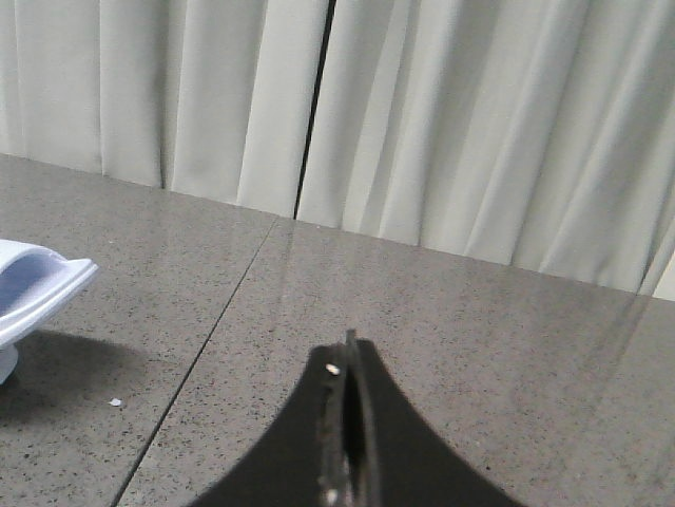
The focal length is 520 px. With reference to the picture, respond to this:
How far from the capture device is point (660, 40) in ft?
2.108

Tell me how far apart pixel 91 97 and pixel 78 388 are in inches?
19.31

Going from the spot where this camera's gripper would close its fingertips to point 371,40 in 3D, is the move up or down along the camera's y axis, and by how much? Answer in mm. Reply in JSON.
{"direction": "up", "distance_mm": 288}

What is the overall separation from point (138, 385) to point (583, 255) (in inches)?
25.01

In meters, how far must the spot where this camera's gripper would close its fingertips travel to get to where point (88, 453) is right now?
0.283

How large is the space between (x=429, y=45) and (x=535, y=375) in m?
0.412

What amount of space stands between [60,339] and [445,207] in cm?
52.7

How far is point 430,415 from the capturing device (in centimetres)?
42.6

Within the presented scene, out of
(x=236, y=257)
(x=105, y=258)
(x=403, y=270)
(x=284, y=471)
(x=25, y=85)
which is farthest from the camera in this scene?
(x=25, y=85)

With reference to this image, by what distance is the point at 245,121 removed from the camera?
0.740 meters

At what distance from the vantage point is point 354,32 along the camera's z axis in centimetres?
65.4

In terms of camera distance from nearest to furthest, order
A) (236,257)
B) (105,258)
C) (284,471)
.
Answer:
1. (284,471)
2. (105,258)
3. (236,257)

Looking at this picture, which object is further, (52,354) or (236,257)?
(236,257)

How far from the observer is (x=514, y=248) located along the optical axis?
76.5cm

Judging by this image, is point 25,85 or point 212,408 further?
point 25,85

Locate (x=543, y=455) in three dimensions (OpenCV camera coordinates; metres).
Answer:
(0.163, 0.167, 0.408)

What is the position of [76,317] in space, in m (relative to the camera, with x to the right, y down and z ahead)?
(-0.223, 0.066, 0.453)

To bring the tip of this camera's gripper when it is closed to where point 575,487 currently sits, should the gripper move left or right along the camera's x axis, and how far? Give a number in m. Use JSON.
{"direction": "right", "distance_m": 0.174}

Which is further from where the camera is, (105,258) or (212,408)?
(105,258)

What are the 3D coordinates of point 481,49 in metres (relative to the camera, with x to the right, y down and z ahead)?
(0.191, -0.249, 0.677)

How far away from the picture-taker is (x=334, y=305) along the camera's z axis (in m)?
0.559

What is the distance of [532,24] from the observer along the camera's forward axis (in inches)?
25.63

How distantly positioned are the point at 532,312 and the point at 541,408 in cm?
19.7

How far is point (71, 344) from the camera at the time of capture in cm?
41.8

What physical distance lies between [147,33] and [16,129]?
0.251m

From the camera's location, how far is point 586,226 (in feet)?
2.427

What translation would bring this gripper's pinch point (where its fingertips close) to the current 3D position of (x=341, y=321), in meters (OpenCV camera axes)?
(0.004, 0.050, 0.416)
